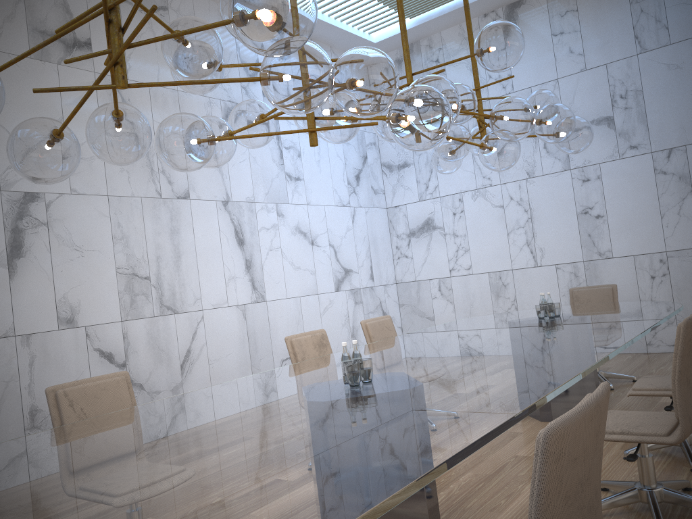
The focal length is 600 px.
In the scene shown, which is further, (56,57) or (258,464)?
(56,57)

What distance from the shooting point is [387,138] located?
3217 mm

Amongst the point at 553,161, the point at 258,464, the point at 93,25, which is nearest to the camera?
the point at 258,464

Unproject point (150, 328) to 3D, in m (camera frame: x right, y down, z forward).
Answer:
(-2.00, 0.70, 6.13)

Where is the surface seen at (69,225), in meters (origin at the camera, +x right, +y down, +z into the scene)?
(-2.58, -0.32, 5.59)

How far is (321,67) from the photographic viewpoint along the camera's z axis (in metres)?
2.20

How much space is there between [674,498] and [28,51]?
137 inches

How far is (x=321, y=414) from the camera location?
2.40 metres

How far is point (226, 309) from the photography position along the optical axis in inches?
273

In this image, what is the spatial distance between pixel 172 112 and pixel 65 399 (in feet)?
13.9

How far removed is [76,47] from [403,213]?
17.8 ft

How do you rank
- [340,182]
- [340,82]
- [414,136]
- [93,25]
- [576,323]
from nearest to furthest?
1. [340,82]
2. [414,136]
3. [576,323]
4. [93,25]
5. [340,182]

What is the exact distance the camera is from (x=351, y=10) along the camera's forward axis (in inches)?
328

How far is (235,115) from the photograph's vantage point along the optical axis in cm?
342

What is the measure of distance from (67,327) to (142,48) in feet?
10.1

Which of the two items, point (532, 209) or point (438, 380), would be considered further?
point (532, 209)

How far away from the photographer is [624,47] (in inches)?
300

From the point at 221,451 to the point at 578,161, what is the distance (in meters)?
7.23

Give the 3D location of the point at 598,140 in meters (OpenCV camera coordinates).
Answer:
(3.31, -1.55, 7.86)

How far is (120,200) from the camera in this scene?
19.8ft

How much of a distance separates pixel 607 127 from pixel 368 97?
646cm

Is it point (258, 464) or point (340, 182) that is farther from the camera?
point (340, 182)

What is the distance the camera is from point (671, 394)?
12.0 feet
